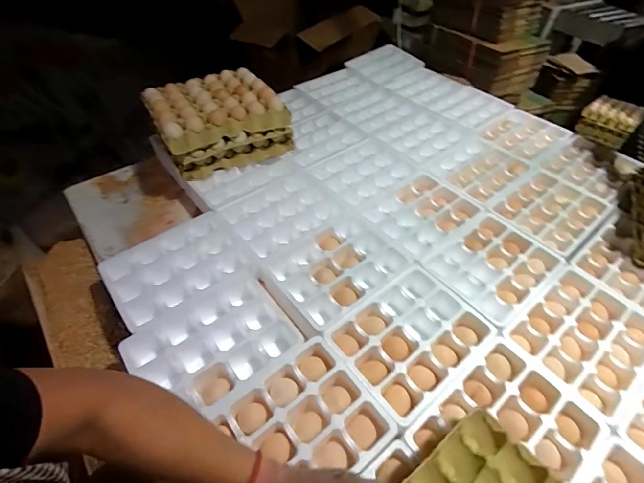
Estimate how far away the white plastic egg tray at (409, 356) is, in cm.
61.0
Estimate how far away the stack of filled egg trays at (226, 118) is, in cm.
88.4
